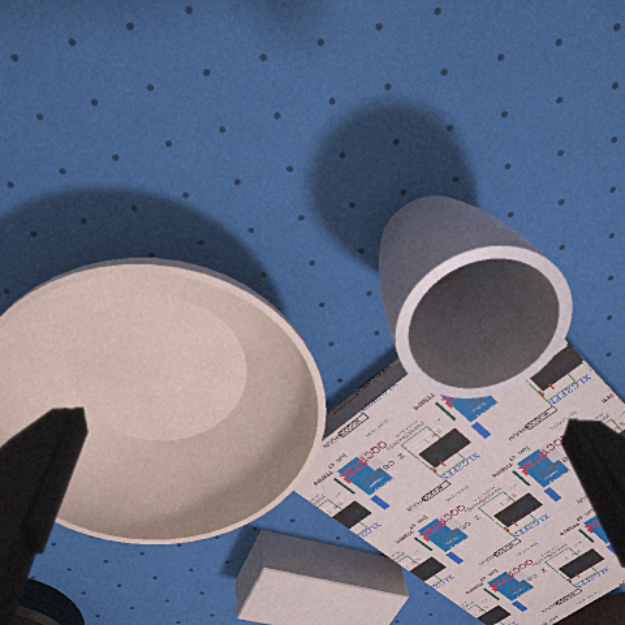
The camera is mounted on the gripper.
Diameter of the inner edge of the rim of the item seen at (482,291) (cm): 4.9 cm
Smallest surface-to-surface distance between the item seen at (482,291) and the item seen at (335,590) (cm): 15.0 cm
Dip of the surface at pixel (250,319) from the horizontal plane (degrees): 40 degrees
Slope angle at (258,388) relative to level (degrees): 33 degrees
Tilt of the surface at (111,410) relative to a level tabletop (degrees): 0 degrees
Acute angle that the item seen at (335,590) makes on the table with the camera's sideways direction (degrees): 22 degrees
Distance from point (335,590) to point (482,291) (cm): 17.7 cm
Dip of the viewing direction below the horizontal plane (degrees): 59 degrees
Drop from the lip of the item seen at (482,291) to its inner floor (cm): 6.1 cm
